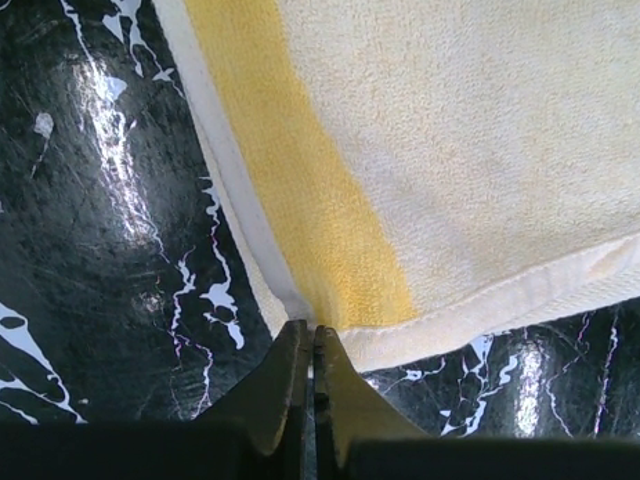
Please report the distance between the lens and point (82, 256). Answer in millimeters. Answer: Depth: 164 mm.
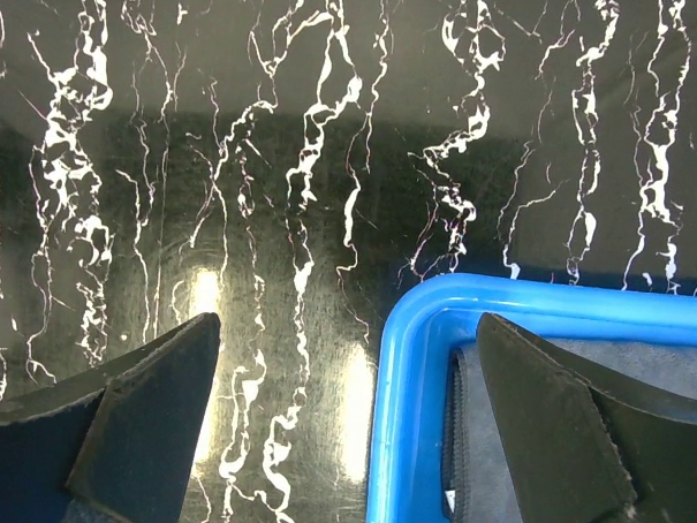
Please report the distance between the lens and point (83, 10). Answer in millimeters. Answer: Depth: 384 mm.
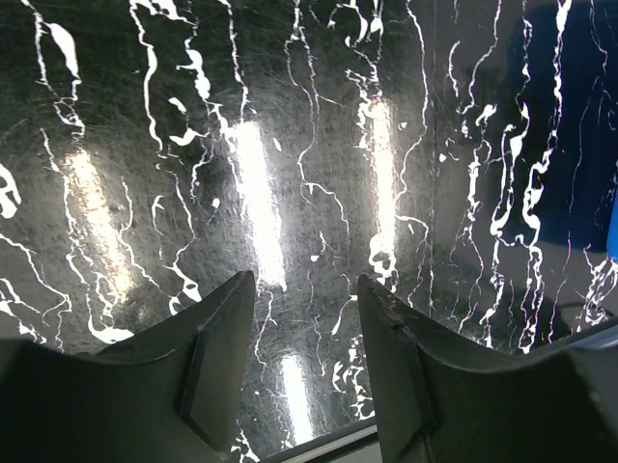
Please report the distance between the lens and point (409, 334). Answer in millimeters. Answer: Depth: 88 mm.
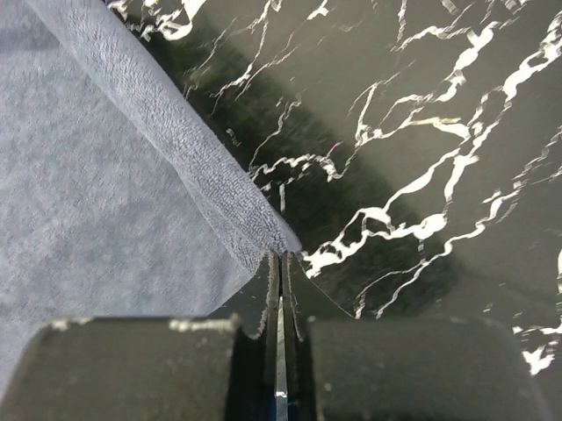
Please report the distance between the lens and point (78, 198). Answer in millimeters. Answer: Depth: 240 mm.
